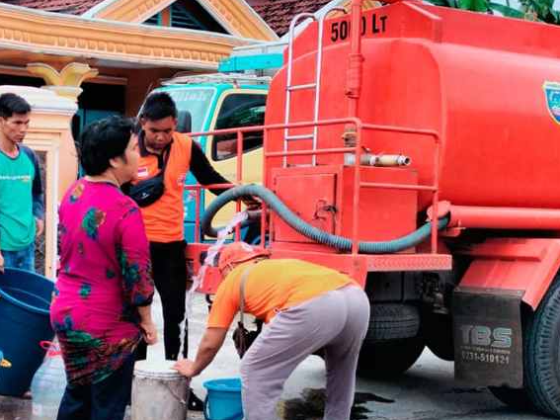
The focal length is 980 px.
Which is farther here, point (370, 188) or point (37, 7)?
point (37, 7)

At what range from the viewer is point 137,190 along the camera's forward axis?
581 centimetres

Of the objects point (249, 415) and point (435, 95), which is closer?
point (249, 415)

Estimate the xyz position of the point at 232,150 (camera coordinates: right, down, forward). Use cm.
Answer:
(-52, -65, 1083)

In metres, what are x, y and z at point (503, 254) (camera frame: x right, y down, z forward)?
(1.38, 0.28, 6.27)

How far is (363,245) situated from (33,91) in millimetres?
4134

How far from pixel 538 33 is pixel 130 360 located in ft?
13.1

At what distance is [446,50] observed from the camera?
614 cm

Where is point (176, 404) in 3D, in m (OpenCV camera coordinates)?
(-0.56, 1.05, 5.27)

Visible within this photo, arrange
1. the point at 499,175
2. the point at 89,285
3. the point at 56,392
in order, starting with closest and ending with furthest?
1. the point at 89,285
2. the point at 56,392
3. the point at 499,175

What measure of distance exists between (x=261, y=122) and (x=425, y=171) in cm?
547

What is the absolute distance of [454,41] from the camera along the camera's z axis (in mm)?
6376

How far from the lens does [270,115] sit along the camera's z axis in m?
7.15

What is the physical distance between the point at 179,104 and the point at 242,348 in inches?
228

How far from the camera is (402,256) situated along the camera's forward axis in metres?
5.66

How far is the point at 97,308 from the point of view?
13.8ft

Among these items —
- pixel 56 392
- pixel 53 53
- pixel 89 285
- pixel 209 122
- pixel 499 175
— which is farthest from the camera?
pixel 53 53

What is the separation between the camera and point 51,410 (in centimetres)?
530

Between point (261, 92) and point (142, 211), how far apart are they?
18.5 ft

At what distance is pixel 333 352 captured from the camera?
16.7ft

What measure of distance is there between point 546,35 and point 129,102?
33.4ft

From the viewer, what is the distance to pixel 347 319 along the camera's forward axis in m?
4.91

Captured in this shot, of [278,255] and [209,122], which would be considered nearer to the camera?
[278,255]
